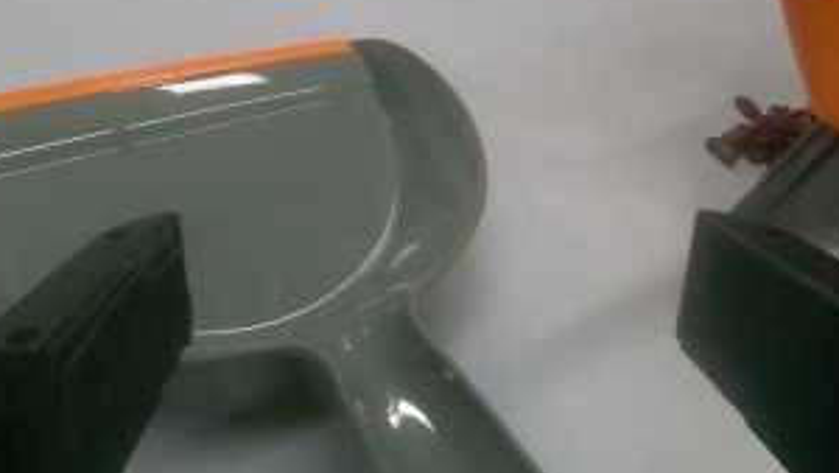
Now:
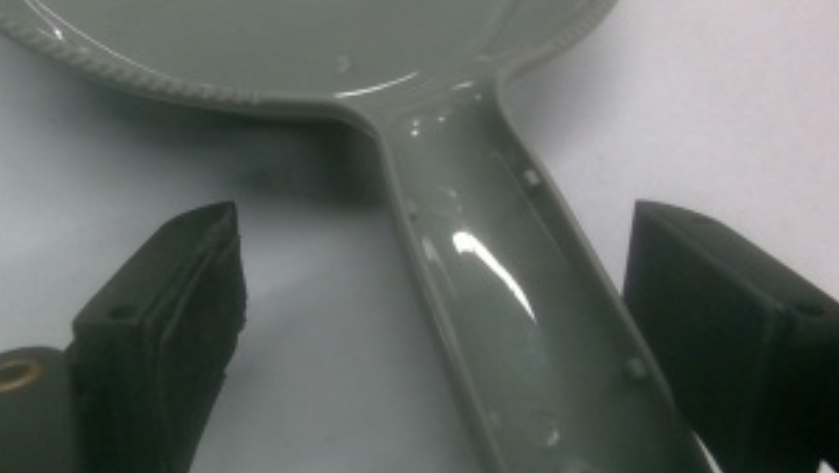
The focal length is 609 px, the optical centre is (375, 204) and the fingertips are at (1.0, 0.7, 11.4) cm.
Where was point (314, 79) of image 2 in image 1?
[257, 312]
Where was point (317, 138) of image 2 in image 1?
[265, 364]
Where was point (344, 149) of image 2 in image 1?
[289, 370]
